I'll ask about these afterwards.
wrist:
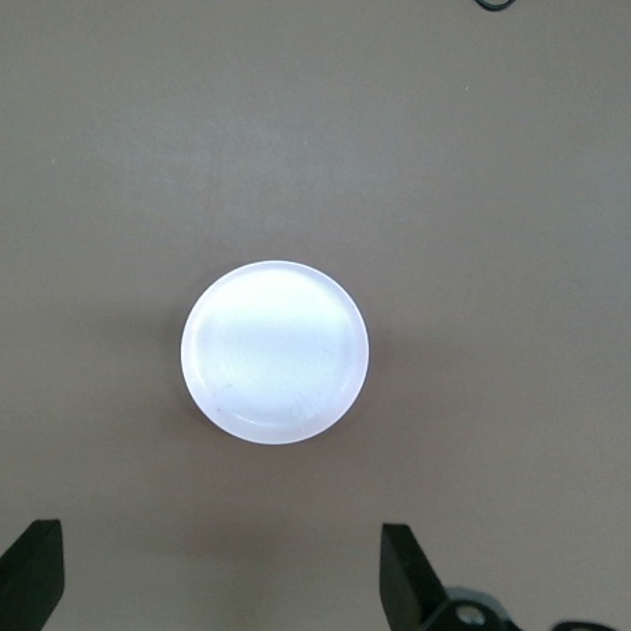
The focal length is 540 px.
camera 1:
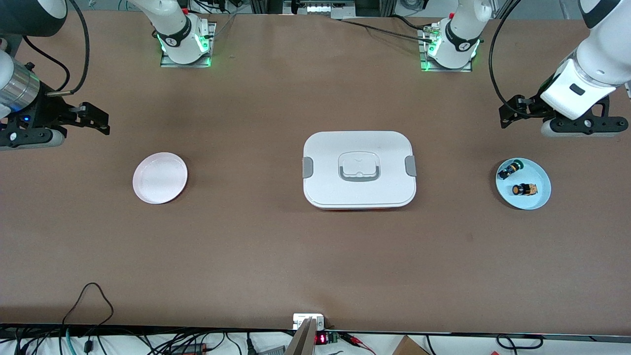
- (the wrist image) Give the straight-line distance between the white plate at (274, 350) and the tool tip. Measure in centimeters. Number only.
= 38.7
